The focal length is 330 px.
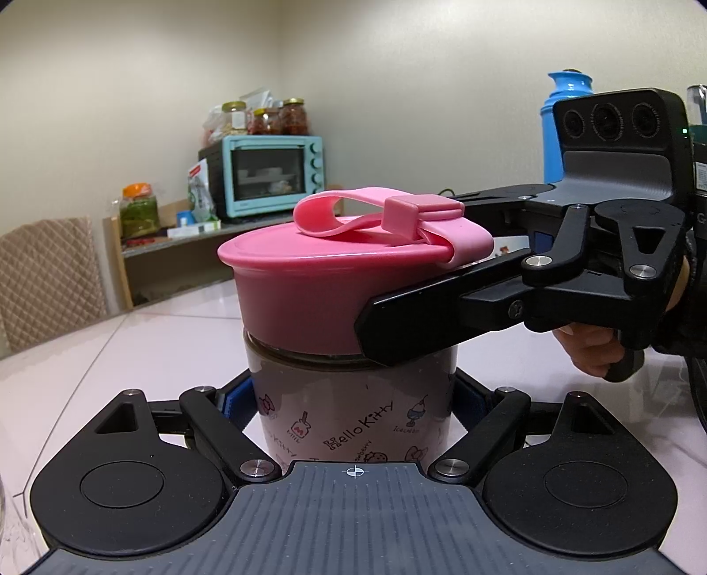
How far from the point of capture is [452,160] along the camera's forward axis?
37.78 inches

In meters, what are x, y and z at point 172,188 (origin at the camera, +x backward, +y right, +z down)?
(-1.092, -0.706, -0.398)

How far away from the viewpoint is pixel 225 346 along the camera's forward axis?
0.335m

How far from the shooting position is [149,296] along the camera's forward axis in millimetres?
1054

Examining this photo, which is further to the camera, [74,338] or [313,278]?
[74,338]

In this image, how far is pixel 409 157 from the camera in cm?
105.4

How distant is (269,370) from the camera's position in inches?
3.70

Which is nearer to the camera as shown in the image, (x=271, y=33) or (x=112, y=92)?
(x=112, y=92)

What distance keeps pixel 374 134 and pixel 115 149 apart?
0.970 m

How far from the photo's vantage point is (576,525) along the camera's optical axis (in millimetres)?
37

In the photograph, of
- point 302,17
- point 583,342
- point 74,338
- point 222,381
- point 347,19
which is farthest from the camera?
point 302,17

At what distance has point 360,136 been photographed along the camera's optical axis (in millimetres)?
1149

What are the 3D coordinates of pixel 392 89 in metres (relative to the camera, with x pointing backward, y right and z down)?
(-1.010, 0.128, -0.712)

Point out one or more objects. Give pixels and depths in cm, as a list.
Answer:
- pale tiled counter (111, 354): 31.1 cm
- printed cylindrical bottle (354, 416): 9.0 cm

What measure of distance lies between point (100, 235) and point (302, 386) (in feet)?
4.033

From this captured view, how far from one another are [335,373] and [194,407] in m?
0.043

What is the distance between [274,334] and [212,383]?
21.7 cm

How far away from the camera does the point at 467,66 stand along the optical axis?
2.674 ft
